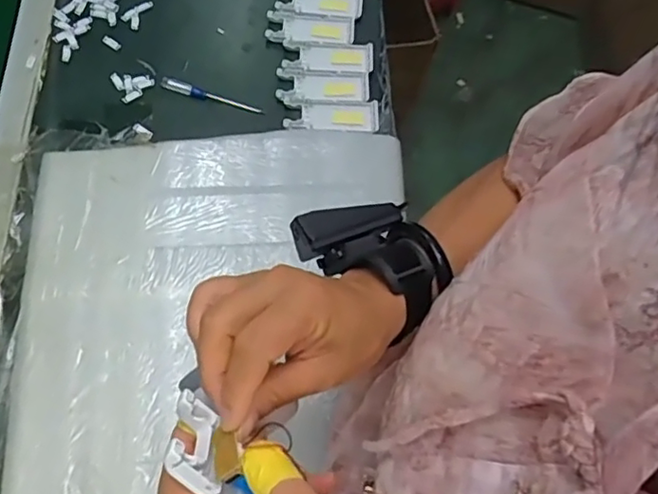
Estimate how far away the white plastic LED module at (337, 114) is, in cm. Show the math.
Opposite edges: (284, 119), (379, 118)
Actual span ≈ 10.8 cm
Span in pixels = √((379 − 284)² + (119 − 118)²) = 95 px
Focal length ≈ 590 px
Distance from the camera = focal length × actual span ÷ span in pixels = 590 × 10.8 ÷ 95 = 67.1 cm
